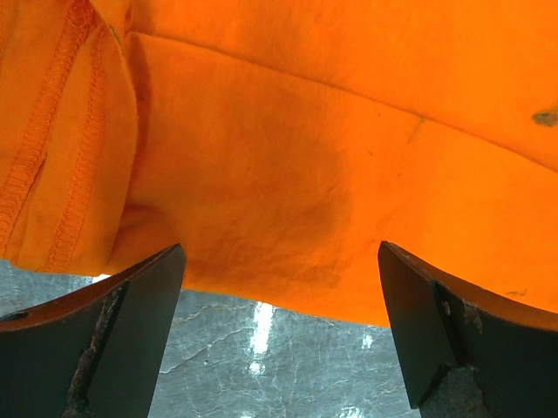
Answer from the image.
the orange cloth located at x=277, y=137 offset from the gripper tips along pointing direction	4.8 centimeters
